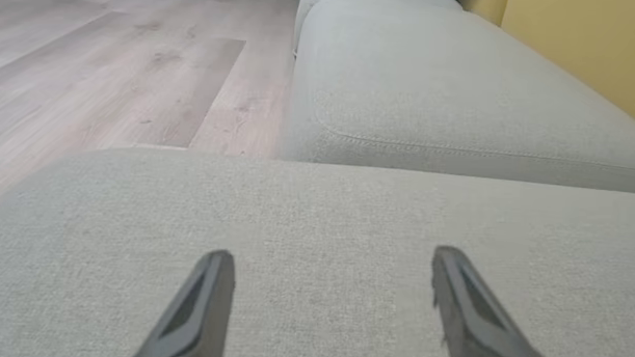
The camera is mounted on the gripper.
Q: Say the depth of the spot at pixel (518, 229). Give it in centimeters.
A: 39
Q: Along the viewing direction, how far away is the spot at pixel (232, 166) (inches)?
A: 19
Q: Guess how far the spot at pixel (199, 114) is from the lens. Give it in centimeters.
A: 156
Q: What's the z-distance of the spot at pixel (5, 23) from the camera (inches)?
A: 90
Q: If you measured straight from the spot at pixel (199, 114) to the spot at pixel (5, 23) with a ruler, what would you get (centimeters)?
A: 133
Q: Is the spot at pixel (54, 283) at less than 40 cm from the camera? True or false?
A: True.
